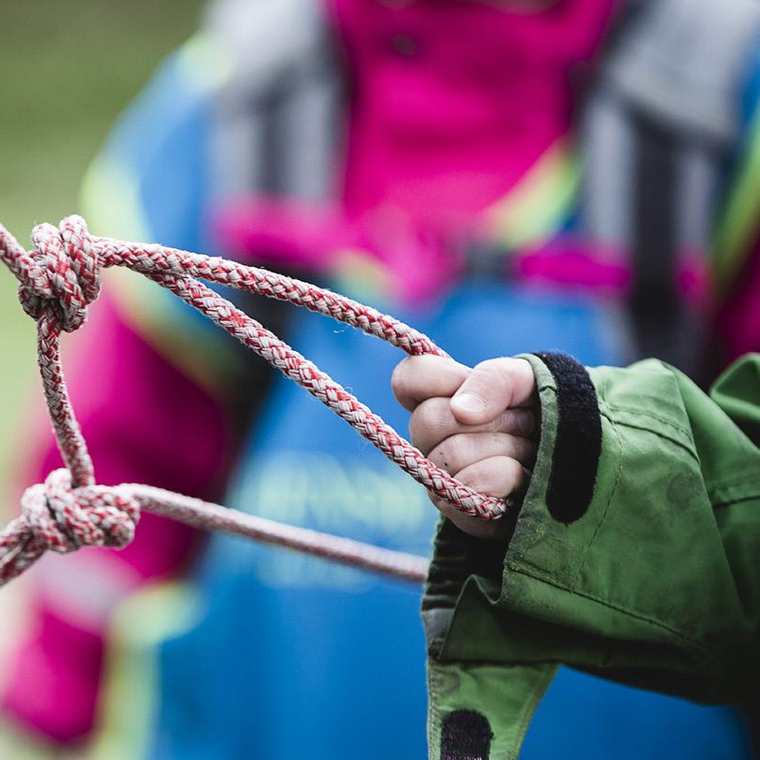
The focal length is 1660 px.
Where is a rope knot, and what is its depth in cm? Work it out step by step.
Location: (79, 513)
Endpoints: (21, 505), (136, 522)
Size in the image = sqrt((136 - 21)^2 + (522 - 505)^2) = 116 px
True size: about 4.2 cm
Distance = focal length * true size / size in the image = 1660 * 4.2 / 116 = 60.1 cm
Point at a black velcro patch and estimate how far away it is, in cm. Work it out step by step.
Location: (572, 439)
Endpoints: (569, 523), (572, 358)
Size in the image = sqrt((572 - 569)^2 + (523 - 358)^2) = 165 px
True size: about 5.5 cm
Distance = focal length * true size / size in the image = 1660 * 5.5 / 165 = 55.3 cm
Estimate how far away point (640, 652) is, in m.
0.584
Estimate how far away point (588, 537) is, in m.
0.565
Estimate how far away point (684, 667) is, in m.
0.586
